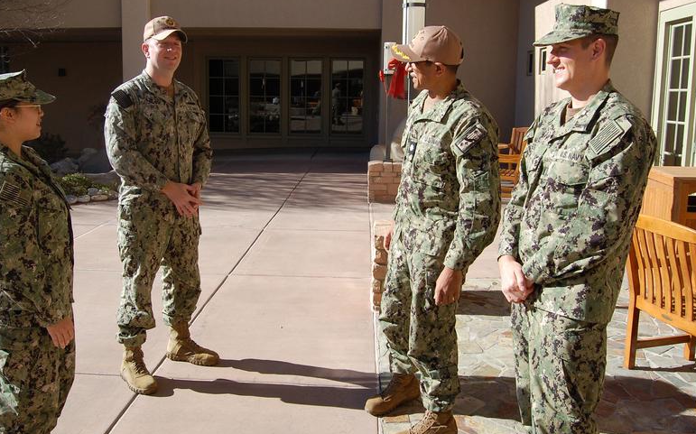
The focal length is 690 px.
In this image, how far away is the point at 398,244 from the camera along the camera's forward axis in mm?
3186

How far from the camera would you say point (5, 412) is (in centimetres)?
249

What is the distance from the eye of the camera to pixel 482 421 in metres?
3.38

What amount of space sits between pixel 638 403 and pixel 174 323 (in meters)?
2.54

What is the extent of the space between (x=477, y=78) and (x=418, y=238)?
987 centimetres

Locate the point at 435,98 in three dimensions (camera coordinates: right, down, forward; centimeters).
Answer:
(39, -53, 310)

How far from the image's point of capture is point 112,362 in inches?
161

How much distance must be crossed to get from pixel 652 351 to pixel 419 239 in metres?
2.15

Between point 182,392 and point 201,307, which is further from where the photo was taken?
point 201,307

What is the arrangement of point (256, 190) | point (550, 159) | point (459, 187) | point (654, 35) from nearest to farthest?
1. point (550, 159)
2. point (459, 187)
3. point (654, 35)
4. point (256, 190)

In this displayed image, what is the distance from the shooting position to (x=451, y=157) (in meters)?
2.92

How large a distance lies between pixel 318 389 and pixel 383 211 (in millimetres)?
4977

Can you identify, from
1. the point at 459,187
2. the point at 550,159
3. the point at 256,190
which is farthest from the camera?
the point at 256,190

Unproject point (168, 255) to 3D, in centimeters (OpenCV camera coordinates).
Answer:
(-100, 22, 383)

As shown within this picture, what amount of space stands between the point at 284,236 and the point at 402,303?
4217mm

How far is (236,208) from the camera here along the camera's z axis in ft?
29.0

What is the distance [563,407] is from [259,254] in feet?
15.0

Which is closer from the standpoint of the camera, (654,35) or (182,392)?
(182,392)

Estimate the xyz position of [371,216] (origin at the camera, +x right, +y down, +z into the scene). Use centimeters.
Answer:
(28, -1, 835)

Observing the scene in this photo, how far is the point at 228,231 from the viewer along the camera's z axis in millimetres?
7577

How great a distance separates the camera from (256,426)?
336cm

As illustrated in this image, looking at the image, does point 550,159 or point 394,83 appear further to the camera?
point 394,83

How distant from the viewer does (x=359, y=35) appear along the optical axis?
14447 millimetres
